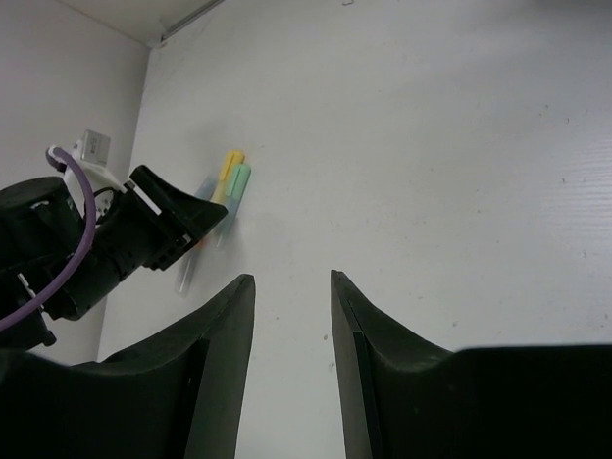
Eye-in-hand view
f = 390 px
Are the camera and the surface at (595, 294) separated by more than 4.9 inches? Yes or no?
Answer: yes
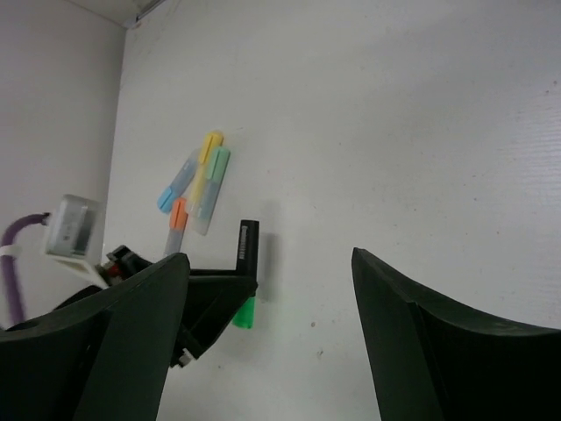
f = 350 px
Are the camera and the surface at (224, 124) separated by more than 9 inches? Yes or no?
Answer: yes
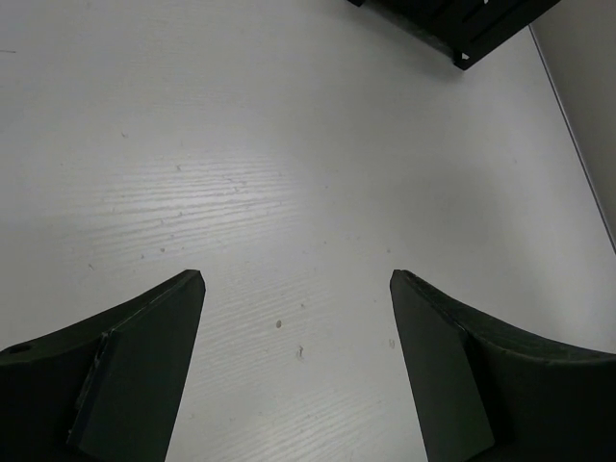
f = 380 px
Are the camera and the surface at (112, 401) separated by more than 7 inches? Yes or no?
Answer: no
